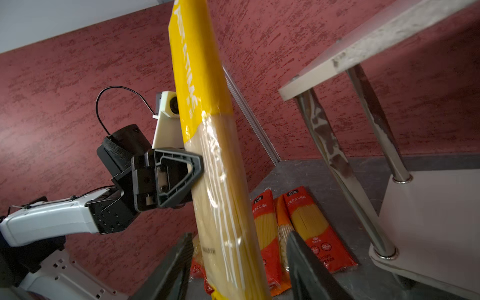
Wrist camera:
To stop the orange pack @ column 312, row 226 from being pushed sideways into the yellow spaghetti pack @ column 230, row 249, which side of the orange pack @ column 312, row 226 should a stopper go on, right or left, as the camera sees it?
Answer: left
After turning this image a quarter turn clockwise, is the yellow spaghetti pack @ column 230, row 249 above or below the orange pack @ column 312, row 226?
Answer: above
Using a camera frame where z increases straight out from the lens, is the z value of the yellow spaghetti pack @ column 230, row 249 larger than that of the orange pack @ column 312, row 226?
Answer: no
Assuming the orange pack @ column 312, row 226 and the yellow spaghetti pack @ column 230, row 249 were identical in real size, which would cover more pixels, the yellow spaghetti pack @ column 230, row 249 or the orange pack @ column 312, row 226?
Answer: the yellow spaghetti pack
